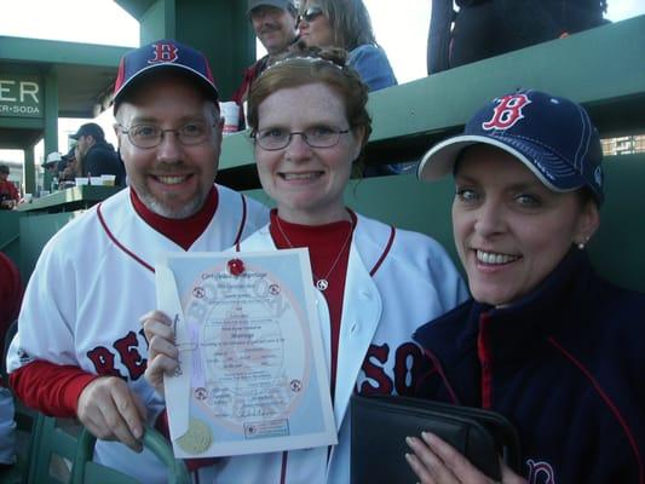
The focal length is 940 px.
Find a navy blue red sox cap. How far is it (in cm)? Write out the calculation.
Location: (531, 140)
Endpoints: (435, 145), (602, 148)
Size in the image = √((602 − 435)² + (148 − 145)²) = 167 px
Physical size ≈ 22.0 cm
Distance = focal length × physical size ÷ size in the image = 940 × 22.0 ÷ 167 = 123.8 cm
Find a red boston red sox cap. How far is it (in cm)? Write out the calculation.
Location: (161, 62)
Endpoints: (119, 69), (207, 63)
Size in the image = √((207 − 119)² + (69 − 63)²) = 88 px
Physical size ≈ 15.0 cm
Distance = focal length × physical size ÷ size in the image = 940 × 15.0 ÷ 88 = 160.2 cm
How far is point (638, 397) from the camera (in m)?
1.17
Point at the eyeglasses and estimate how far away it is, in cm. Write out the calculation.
Location: (159, 133)
Endpoints: (124, 133), (212, 132)
Size in the image = √((212 − 124)² + (133 − 132)²) = 88 px
Physical size ≈ 14.8 cm
Distance = focal length × physical size ÷ size in the image = 940 × 14.8 ÷ 88 = 158.1 cm
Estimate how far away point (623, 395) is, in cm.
116.2
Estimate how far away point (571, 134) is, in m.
1.24
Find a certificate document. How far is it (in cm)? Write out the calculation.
Location: (245, 353)
Endpoints: (228, 254), (261, 450)
Size in the image = √((261 − 228)² + (450 − 254)²) = 199 px
Physical size ≈ 29.0 cm
Distance = focal length × physical size ÷ size in the image = 940 × 29.0 ÷ 199 = 137.0 cm
